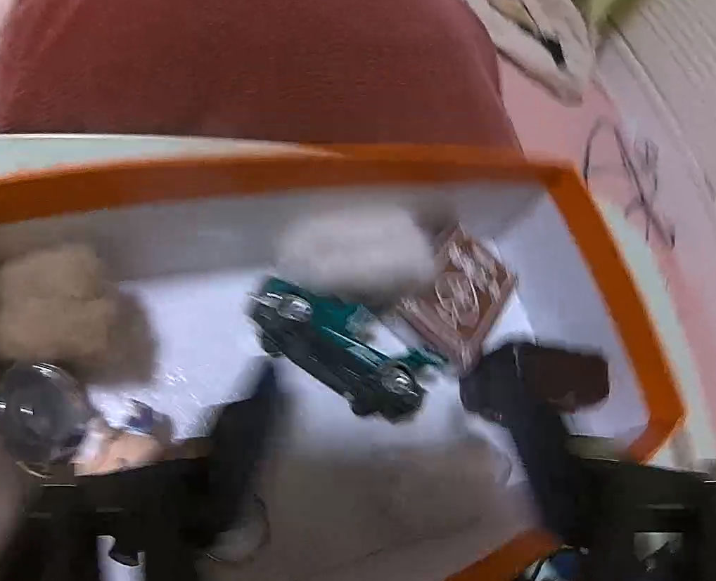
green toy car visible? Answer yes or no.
yes
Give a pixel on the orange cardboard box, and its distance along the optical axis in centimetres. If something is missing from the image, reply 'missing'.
(622, 280), 15.9 centimetres
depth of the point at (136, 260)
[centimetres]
~14.0 centimetres
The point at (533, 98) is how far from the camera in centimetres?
~60.1 centimetres
